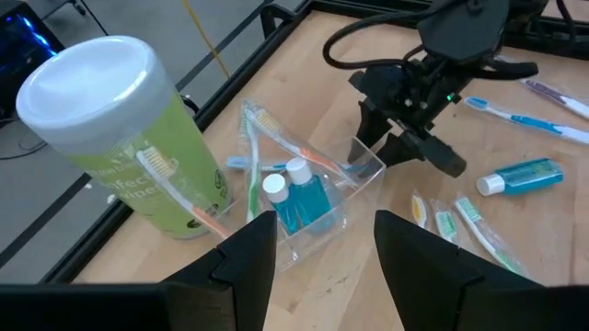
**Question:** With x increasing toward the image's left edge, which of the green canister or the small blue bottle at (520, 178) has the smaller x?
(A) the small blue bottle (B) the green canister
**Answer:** A

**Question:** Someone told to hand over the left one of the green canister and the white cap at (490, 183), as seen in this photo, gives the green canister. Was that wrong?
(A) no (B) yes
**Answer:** A

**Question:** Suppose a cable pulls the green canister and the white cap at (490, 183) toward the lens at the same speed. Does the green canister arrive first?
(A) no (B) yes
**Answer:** B

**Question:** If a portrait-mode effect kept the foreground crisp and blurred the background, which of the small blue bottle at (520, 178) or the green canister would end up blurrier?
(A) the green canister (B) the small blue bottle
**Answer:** B

